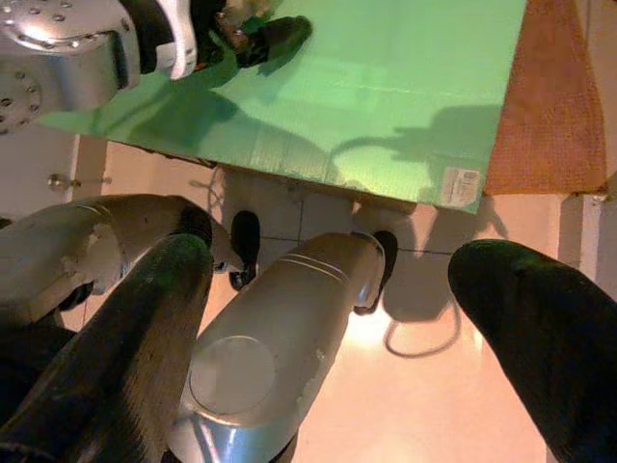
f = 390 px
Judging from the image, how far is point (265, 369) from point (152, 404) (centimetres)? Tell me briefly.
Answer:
Approximately 16.4 cm.
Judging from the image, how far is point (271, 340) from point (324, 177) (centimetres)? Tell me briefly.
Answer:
Approximately 14.1 cm.
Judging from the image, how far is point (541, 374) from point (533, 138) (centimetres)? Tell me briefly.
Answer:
Approximately 75.1 cm.
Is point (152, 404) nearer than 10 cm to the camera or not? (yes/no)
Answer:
Yes.
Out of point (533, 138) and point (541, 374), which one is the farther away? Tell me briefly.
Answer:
Point (533, 138) is farther.
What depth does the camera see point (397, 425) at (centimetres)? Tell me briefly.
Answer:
Roughly 73.1 cm from the viewpoint.
